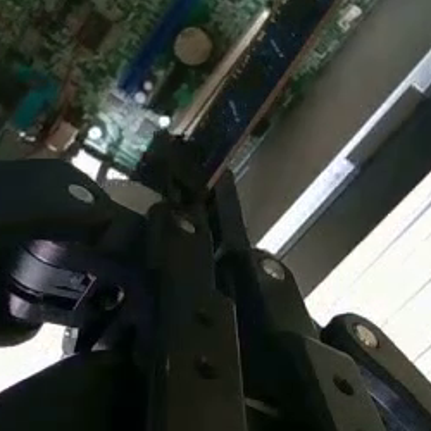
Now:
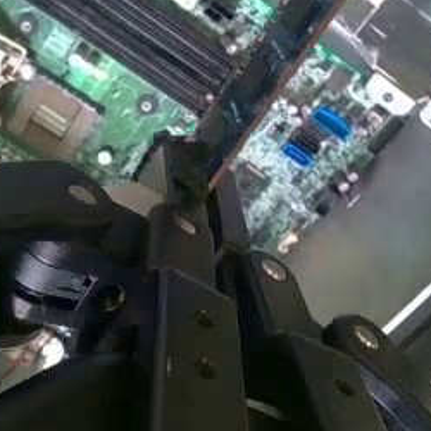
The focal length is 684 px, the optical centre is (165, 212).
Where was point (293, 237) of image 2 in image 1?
[356, 10]
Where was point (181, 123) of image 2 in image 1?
out of view
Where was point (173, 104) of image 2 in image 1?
out of view
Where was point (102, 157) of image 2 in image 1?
out of view
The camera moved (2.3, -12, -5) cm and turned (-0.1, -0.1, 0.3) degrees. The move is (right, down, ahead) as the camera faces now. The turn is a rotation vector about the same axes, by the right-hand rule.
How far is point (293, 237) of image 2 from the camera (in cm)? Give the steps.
Match in image 1: (356, 10)
Lens distortion: small
Without the rotation = (356, 10) rotated by (0.1, 0.1, -0.3) degrees = (356, 8)
Parallax in y = 8 − 237 = -229 px
Pixels from centre = 8 − 212 = -204 px
Depth = (focal length × move down − pixels from centre × move ahead) ÷ parallax = (684 × (-12) − (-204) × (-5)) ÷ (-229) = (-8208 − 1020) ÷ (-229) = -9228 ÷ (-229) = 40.3 cm
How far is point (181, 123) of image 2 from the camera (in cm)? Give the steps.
Match in image 1: out of view, so can't triangulate
Depth ≈ 37.5 cm
